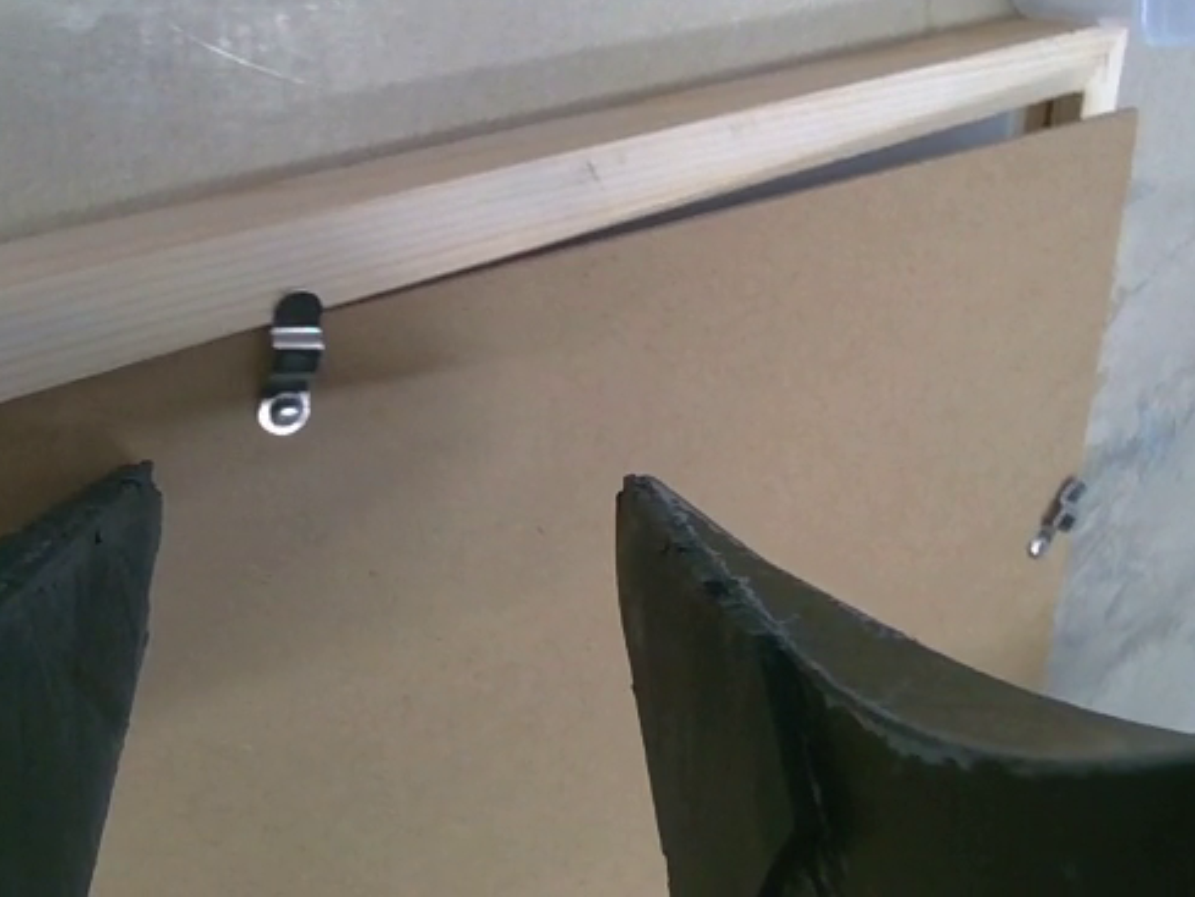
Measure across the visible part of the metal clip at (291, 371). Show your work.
Real size ≈ 2.2 cm
Edges: (282, 436), (304, 291)
Size in pixels = √((304 − 282)² + (436 − 291)²) = 147 px
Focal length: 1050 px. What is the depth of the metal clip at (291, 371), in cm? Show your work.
Depth = focal length × real size / size in pixels = 1050 × 2.2 / 147 = 15.7 cm
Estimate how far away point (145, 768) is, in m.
0.167
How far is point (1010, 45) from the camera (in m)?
0.222
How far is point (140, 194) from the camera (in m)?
0.154
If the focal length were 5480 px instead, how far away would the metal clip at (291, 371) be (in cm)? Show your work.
Depth = focal length × real size / size in pixels = 5480 × 2.2 / 147 = 82.0 cm
